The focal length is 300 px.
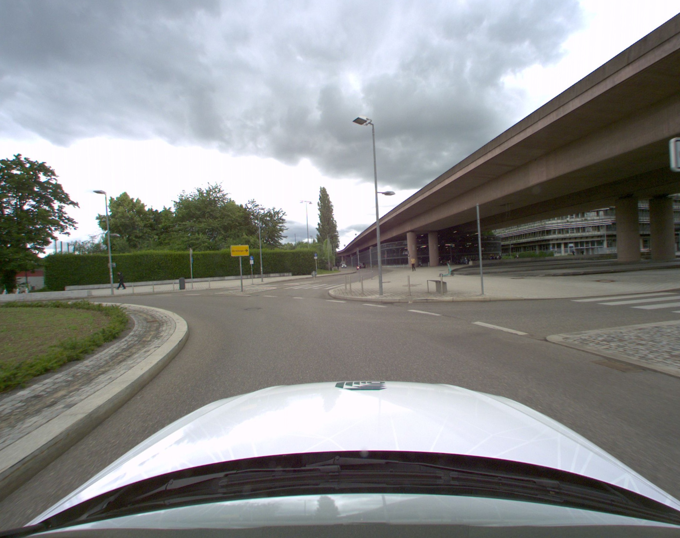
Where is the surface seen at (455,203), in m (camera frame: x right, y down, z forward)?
(16.47, -9.17, 42.20)

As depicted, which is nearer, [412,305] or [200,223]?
[412,305]

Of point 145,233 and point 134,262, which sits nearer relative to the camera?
point 134,262

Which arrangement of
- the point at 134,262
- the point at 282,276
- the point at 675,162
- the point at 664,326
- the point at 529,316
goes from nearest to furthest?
the point at 675,162
the point at 664,326
the point at 529,316
the point at 134,262
the point at 282,276

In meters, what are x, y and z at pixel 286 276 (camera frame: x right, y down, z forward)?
(-7.64, 1.12, 44.44)

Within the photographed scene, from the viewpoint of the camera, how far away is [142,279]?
37517mm

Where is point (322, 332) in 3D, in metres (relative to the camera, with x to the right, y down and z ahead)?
(-0.42, 1.52, 7.48)

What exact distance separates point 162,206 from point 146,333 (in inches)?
2092

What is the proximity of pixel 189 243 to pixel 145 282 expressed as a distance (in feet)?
25.0

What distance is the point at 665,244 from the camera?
33298mm

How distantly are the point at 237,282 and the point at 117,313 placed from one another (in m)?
25.6

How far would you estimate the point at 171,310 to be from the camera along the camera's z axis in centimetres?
1414

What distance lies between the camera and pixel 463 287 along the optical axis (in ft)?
49.3

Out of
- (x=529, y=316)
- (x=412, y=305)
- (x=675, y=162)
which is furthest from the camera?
(x=412, y=305)

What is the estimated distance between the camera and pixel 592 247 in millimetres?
73779

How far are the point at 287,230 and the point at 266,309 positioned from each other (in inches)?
1593

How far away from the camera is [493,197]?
109 ft

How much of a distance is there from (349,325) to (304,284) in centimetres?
2146

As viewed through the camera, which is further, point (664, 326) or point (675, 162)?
point (664, 326)

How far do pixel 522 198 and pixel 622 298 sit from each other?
27454 mm

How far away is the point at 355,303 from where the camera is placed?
1345 centimetres

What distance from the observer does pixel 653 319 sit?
6.39m

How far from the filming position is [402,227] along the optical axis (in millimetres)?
68354
